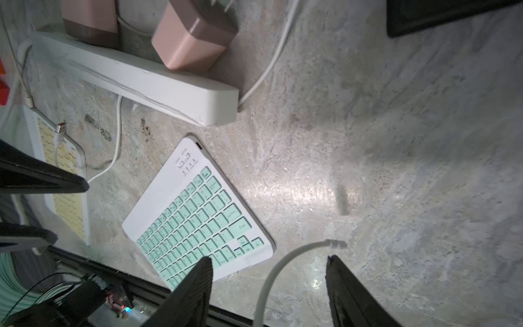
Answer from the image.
Using camera axes x forward, y left, z up, what displacement in mm would take the gripper's fingertips to the pink charger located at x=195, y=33? Answer: (22, 46, 127)
